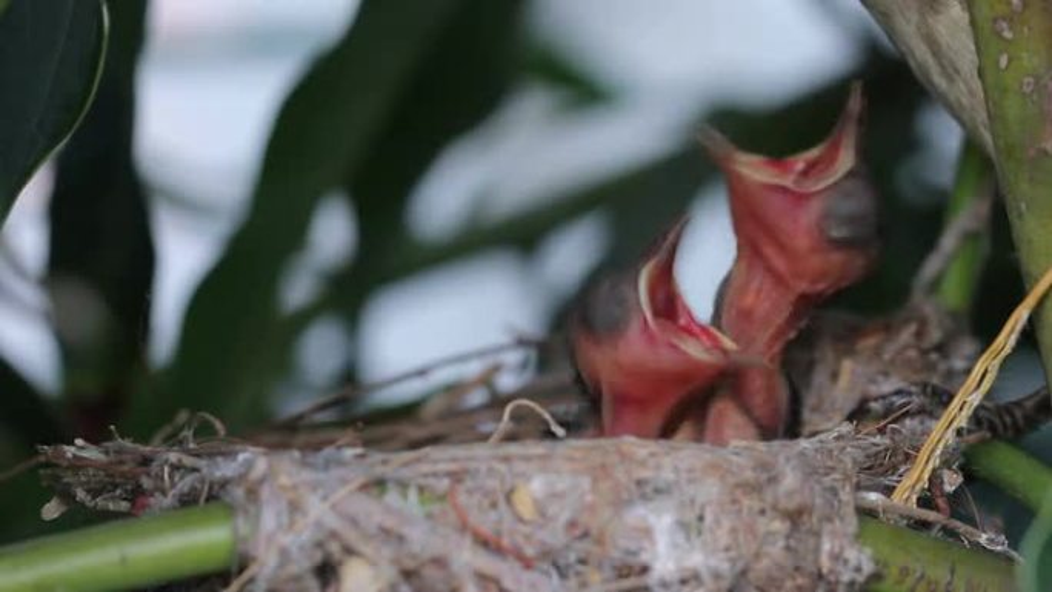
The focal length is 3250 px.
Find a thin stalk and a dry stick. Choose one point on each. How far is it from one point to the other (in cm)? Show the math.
Thin stalk: pixel (975, 240), depth ≈ 42.9 cm
Dry stick: pixel (403, 377), depth ≈ 44.8 cm
Gap in the image plane ≈ 7.8 cm
Depth gap = 44.8 - 42.9 = 1.9 cm
Distance = √(gap in the image plane² + depth gap²) = √(7.8² + 1.9²) = 8.0 cm
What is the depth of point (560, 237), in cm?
55.3
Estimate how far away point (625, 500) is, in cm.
33.2
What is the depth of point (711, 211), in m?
0.527
